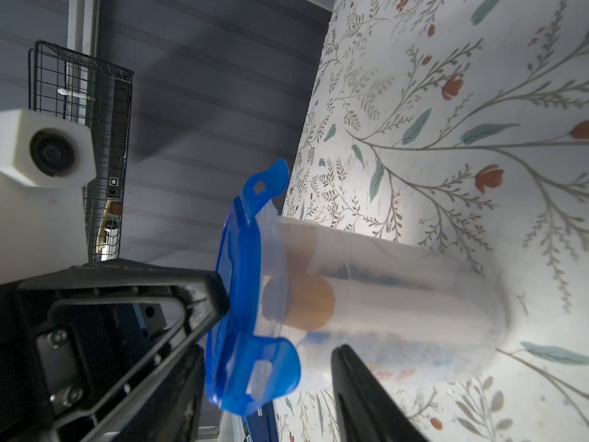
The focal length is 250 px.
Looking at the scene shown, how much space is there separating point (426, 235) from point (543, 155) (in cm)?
7.5

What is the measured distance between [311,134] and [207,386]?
0.382 metres

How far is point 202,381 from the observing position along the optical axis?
0.297 feet

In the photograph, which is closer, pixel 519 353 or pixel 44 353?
pixel 44 353

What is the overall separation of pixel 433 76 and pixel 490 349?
18.4 centimetres

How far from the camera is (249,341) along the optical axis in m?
0.081

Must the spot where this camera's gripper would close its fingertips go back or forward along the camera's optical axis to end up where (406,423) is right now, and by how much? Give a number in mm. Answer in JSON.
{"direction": "back", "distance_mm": 32}

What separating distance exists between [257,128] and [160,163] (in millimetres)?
197

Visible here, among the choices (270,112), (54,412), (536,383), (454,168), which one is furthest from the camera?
(270,112)

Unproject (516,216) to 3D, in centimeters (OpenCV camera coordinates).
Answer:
(11.9, -0.2, 14.6)

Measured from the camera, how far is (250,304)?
0.083 m

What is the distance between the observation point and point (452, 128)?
18.7 centimetres

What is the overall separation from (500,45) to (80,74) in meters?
0.505

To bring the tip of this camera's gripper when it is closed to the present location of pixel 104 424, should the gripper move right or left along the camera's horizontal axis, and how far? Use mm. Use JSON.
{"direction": "left", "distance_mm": 60}

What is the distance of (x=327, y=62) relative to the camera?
1.314 ft

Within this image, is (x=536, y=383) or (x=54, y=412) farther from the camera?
(x=536, y=383)

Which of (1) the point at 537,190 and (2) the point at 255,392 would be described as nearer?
(2) the point at 255,392

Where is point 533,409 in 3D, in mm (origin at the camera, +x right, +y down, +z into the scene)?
(111, 82, 129)

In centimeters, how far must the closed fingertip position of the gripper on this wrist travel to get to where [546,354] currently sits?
12.9

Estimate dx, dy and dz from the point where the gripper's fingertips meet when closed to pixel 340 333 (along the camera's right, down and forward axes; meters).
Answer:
(0.027, -0.007, 0.007)

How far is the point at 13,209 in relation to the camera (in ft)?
0.320

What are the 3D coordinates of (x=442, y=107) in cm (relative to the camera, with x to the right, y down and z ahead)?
(11.1, -8.1, 19.8)

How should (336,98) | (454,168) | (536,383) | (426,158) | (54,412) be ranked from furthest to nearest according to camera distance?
(336,98), (426,158), (454,168), (536,383), (54,412)

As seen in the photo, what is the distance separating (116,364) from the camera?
99 mm

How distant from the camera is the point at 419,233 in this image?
0.654ft

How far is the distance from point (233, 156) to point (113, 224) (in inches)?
9.74

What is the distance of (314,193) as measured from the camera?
1.222 ft
